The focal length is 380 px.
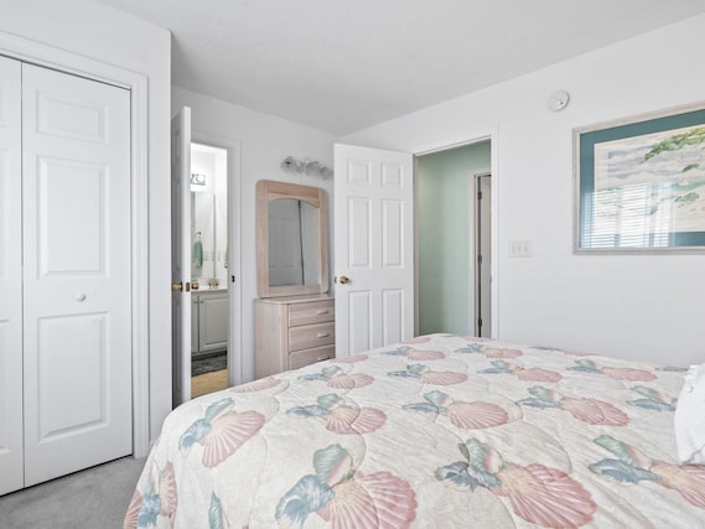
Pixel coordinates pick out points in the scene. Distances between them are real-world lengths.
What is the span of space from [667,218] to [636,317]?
2.00 feet

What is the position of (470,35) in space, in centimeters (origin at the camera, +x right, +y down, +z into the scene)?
(71, -139, 231)

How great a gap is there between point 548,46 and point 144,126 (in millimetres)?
2497

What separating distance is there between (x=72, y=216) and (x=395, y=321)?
2.52 metres

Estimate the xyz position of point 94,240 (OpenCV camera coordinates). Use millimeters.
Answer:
(-1357, -124, 2044)

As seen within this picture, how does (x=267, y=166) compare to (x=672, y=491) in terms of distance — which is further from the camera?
(x=267, y=166)

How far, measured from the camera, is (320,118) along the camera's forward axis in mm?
3689

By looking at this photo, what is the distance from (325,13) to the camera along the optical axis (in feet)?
6.87

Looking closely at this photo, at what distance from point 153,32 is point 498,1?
1912 mm

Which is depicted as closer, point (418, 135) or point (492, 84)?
point (492, 84)

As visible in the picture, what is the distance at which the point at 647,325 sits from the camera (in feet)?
7.47

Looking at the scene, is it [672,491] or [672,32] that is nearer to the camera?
[672,491]

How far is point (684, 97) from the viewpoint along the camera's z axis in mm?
2145

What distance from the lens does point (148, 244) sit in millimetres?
2186

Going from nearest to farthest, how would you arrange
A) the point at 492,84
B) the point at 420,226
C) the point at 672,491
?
the point at 672,491, the point at 492,84, the point at 420,226

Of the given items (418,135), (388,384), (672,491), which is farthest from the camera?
(418,135)

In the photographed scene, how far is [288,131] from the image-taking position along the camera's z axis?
12.3 feet

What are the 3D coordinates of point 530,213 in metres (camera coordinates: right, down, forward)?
(1.29, -0.37, 2.76)

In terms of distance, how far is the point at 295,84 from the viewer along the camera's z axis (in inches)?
117

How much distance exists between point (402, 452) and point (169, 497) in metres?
0.65

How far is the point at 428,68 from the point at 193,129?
1.87m

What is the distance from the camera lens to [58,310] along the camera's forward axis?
1.95 meters

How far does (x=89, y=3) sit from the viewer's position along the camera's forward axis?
6.52 ft
